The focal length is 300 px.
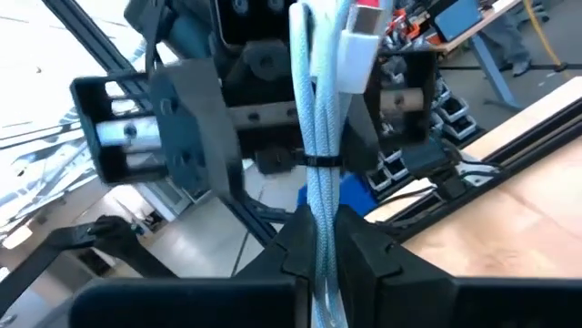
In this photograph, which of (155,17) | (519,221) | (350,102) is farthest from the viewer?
(519,221)

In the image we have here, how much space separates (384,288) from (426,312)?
15mm

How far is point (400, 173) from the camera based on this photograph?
2176mm

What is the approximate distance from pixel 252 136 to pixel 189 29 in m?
0.10

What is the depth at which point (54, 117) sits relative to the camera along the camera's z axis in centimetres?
342.8

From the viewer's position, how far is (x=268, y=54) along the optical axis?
0.509 ft

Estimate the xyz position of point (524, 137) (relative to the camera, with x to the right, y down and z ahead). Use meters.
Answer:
(0.469, -0.059, 0.589)

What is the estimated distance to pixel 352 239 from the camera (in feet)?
0.25

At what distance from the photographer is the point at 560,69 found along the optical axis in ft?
7.30

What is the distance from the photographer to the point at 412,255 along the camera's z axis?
0.07m

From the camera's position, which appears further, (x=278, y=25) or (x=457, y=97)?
(x=457, y=97)

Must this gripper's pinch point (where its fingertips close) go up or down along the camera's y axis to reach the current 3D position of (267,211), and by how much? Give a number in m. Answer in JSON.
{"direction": "down", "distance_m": 0.073}

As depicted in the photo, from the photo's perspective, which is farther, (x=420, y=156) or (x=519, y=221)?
(x=420, y=156)

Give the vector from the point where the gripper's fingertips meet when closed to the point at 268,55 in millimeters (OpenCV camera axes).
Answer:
(-23, -77, 46)

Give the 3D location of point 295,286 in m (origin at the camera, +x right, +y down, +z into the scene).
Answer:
(0.000, 0.014, 0.035)

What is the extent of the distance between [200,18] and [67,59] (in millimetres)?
3933

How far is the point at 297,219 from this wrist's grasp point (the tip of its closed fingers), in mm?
22

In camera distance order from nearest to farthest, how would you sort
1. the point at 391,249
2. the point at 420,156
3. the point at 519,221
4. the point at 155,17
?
the point at 391,249
the point at 155,17
the point at 519,221
the point at 420,156

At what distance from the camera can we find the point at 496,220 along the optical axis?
1.626ft

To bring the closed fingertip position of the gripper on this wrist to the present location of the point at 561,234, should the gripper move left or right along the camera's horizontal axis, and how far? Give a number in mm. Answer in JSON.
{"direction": "right", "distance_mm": 365}

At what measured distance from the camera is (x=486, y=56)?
2154 mm

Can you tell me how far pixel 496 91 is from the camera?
88.90 inches

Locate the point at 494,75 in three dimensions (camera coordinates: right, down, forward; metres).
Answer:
(1.523, -0.685, 2.198)

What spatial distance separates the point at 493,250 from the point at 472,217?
3.48 inches

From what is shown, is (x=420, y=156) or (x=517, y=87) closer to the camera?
(x=420, y=156)

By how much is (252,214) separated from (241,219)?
0.079 ft

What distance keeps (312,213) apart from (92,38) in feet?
1.91
